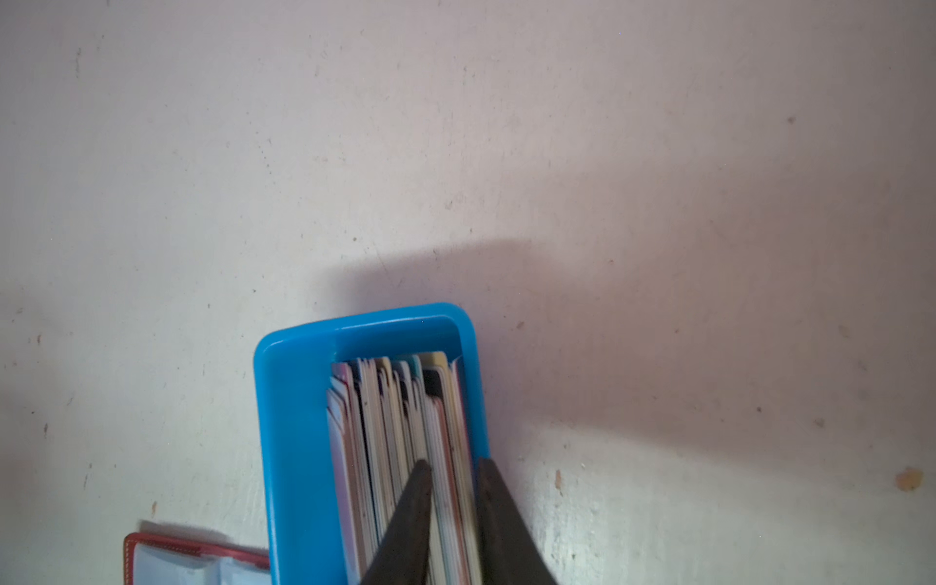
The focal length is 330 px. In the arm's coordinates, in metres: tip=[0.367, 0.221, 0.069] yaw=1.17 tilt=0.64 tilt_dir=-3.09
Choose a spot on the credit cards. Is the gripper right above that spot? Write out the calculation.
Credit cards: pixel (385, 414)
Where the gripper would land: (452, 467)
Error right in the picture ≈ -0.024 m
Error up in the picture ≈ 0.013 m
Picture right, in the arm's axes = (cos(yaw), sin(yaw)) = (cos(1.17), sin(1.17)) = (0.390, 0.921)
Picture up, in the arm's axes = (-sin(yaw), cos(yaw)) = (-0.921, 0.390)
Move = error right × picture right + error up × picture up = -0.024 × (0.390, 0.921) + 0.013 × (-0.921, 0.390) = (-0.021, -0.017) m
New position = tip + move = (0.367, 0.221) + (-0.021, -0.017) = (0.346, 0.204) m
Distance to move = √((-0.021)² + (-0.017)²) = 0.027 m
Lined up (within 0.02 m)? 0.027 ≥ 0.02, so no
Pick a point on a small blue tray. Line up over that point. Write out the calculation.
Small blue tray: pixel (294, 430)
Where the gripper would land: (452, 467)
Error right in the picture ≈ -0.073 m
Error up in the picture ≈ 0.001 m
Picture right, in the arm's axes = (cos(yaw), sin(yaw)) = (cos(1.17), sin(1.17)) = (0.390, 0.921)
Picture up, in the arm's axes = (-sin(yaw), cos(yaw)) = (-0.921, 0.390)
Move = error right × picture right + error up × picture up = -0.073 × (0.390, 0.921) + 0.001 × (-0.921, 0.390) = (-0.029, -0.067) m
New position = tip + move = (0.367, 0.221) + (-0.029, -0.067) = (0.338, 0.154) m
Distance to move = √((-0.029)² + (-0.067)²) = 0.073 m
Lined up before moving (within 0.02 m)? 0.073 ≥ 0.02, so no
